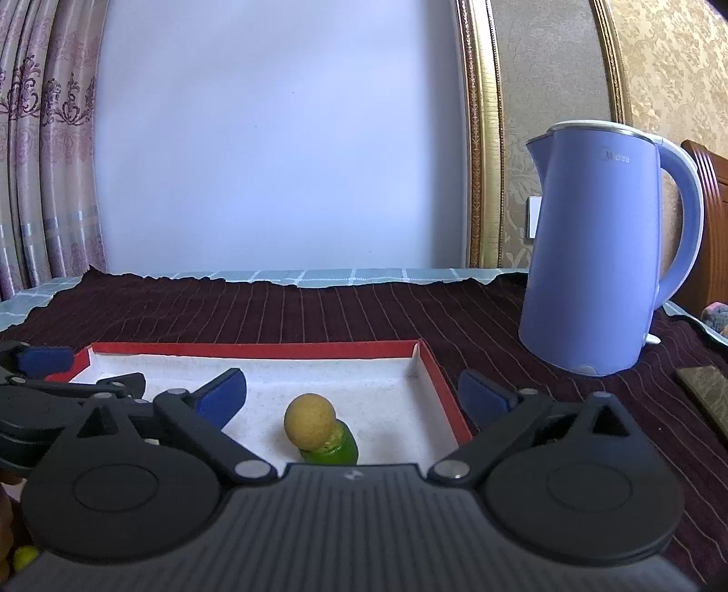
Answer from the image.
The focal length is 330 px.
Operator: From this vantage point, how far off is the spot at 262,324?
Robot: Looks like 39.0cm.
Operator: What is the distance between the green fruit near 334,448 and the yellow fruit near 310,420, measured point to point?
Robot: About 2.3cm apart.
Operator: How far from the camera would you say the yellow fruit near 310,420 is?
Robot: The yellow fruit near 310,420 sits about 16.1cm away.
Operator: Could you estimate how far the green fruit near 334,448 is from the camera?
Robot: The depth is 16.6cm.
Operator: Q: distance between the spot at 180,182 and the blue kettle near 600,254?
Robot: Somewhere around 100.5cm.
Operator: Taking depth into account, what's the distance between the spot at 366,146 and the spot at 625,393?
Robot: That's roughly 73.0cm.
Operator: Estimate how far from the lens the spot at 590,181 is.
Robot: Approximately 22.9cm.
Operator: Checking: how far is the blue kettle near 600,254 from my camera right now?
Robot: Depth: 23.5cm.
